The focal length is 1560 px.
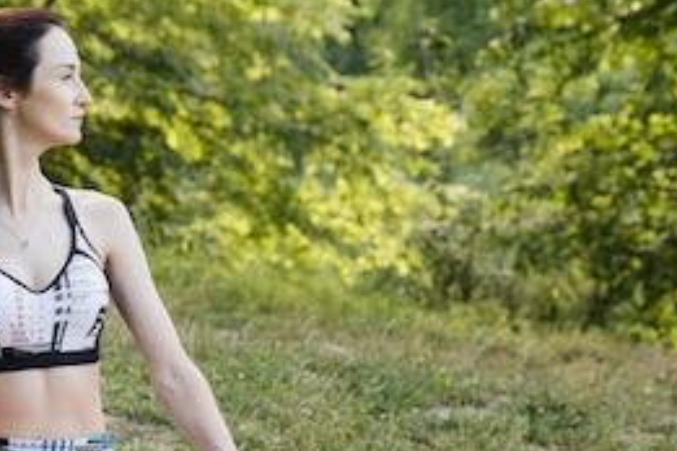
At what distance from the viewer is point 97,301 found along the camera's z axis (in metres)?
3.97

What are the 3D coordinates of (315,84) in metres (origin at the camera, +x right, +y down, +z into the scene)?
(-0.21, -1.24, 13.73)

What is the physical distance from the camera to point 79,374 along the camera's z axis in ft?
12.8

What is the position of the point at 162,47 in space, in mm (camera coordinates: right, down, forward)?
(-1383, -1399, 12179)

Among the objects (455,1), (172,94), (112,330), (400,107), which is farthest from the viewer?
(455,1)

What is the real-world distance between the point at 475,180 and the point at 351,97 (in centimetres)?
707

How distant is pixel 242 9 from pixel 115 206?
893cm

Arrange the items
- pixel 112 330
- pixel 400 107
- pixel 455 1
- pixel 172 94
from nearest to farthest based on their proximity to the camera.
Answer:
1. pixel 112 330
2. pixel 172 94
3. pixel 400 107
4. pixel 455 1

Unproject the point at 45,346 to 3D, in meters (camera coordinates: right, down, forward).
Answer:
(-0.74, 0.31, 3.88)

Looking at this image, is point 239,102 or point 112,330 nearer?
point 112,330

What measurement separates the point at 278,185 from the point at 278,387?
6165 mm

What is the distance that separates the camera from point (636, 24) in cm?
1339

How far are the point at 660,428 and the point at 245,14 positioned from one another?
6262 millimetres

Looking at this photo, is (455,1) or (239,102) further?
(455,1)

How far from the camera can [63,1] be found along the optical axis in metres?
12.2

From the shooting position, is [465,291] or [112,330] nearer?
[112,330]

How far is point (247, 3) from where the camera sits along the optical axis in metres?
13.1

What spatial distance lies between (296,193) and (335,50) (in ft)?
51.5

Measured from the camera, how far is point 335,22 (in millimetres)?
14077

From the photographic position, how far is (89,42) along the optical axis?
39.2 ft

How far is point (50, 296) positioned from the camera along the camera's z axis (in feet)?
12.8

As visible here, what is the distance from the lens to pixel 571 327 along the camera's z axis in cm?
1195

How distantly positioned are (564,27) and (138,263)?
1013cm
